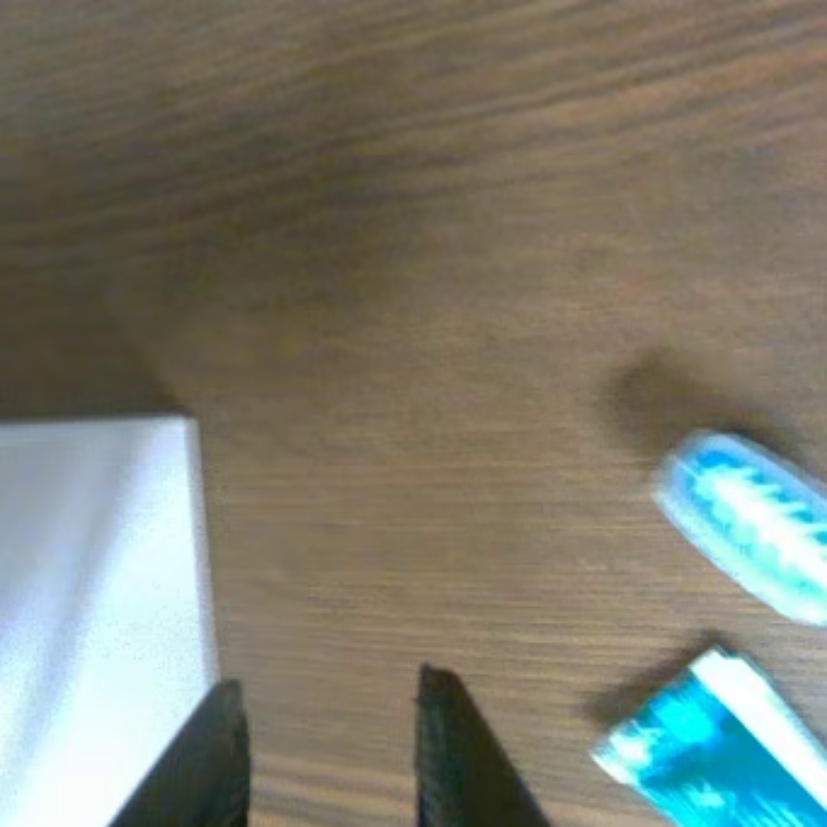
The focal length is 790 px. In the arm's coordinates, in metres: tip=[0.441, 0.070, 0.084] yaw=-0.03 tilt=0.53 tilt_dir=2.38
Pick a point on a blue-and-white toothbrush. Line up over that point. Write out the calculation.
Blue-and-white toothbrush: at (774, 529)
Where the gripper would land: (463, 556)
Error right in the image ~ 0.059 m
Error up in the image ~ 0.015 m
Image right, in the arm's axes = (cos(yaw), sin(yaw)) = (cos(-0.03), sin(-0.03)) = (1.000, -0.030)
Image up, in the arm's axes = (-sin(yaw), cos(yaw)) = (0.030, 1.000)
Move = error right * image right + error up * image up = 0.059 * (1.000, -0.030) + 0.015 * (0.030, 1.000) = (0.059, 0.013) m
Goal = tip + move = (0.441, 0.070) + (0.059, 0.013) = (0.500, 0.083) m
Length of the move = sqrt(0.059**2 + 0.013**2) = 0.060 m
Lined up before the move (within 0.02 m)? 0.060 >= 0.02, so no
